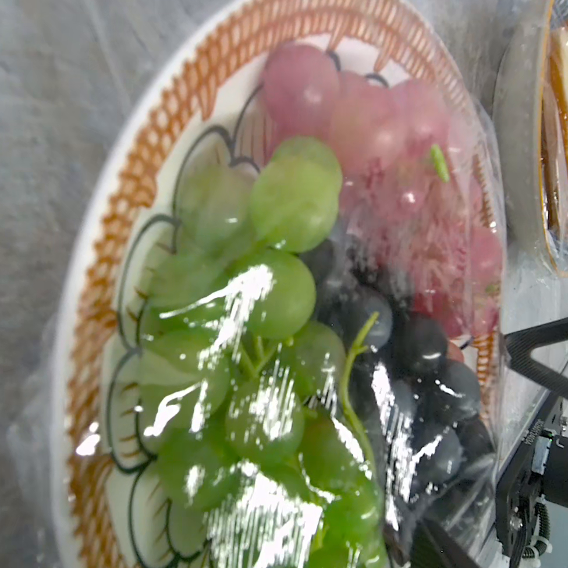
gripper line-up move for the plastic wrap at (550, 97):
Right: 6.4 in, then up: 3.6 in
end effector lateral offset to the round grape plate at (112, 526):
Left: 1.1 in
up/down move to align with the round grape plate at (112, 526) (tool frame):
Up: 1.2 in
